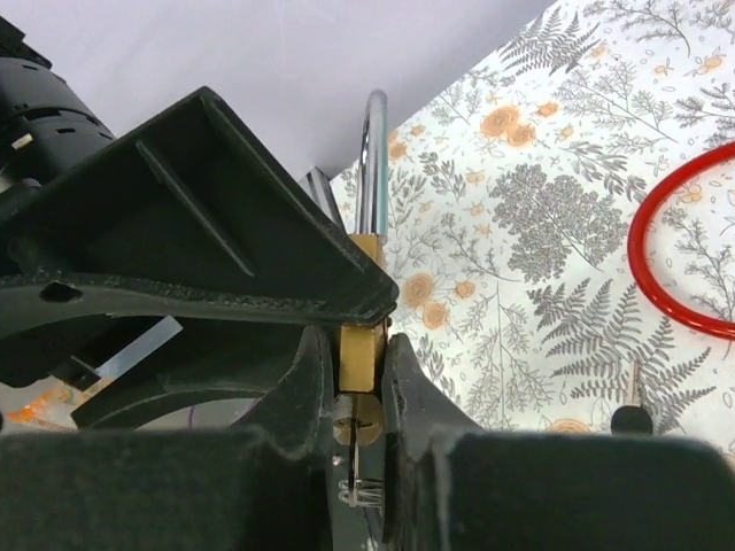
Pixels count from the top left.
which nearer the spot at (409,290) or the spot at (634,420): The spot at (634,420)
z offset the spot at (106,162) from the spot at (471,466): 9.5 cm
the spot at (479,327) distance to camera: 45.9 cm
